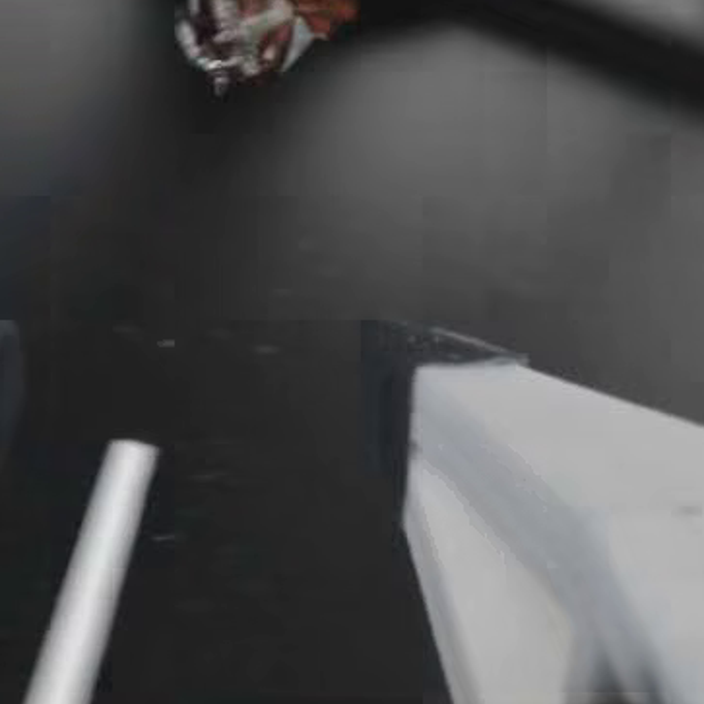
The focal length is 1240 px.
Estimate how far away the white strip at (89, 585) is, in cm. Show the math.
Real span ≈ 1.5 cm
Endpoints: (64, 578), (119, 595)
Span in the image = √((119 - 64)² + (595 - 578)²) = 58 px
Distance from the camera = focal length × real span / span in the image = 1240 × 1.5 / 58 = 32.1 cm
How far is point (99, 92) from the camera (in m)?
0.479
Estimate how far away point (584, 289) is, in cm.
47.8
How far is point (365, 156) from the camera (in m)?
0.498
